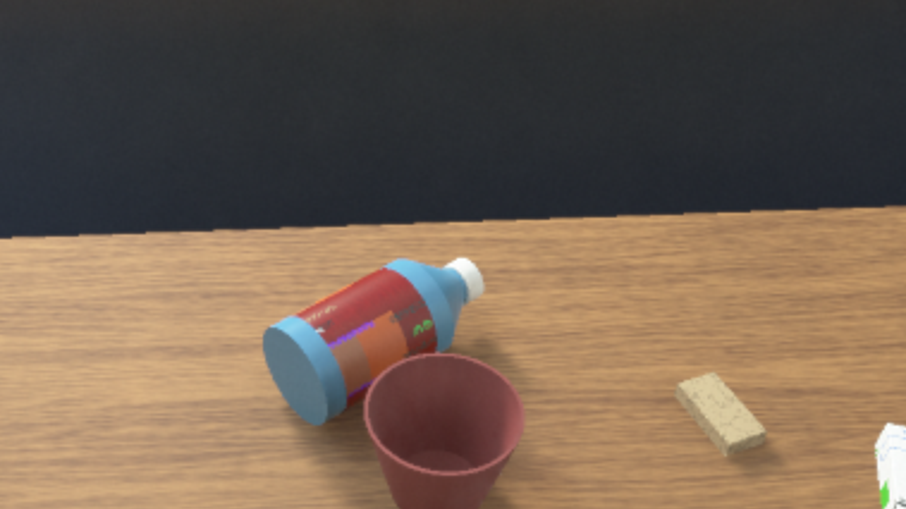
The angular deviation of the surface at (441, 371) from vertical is 12°.
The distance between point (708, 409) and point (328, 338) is 24.6 centimeters.
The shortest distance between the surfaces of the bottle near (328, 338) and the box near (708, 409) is 14.0 centimeters.
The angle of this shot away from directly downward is 50°.
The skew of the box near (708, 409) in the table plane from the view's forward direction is 28°.
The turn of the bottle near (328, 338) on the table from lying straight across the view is 43°.
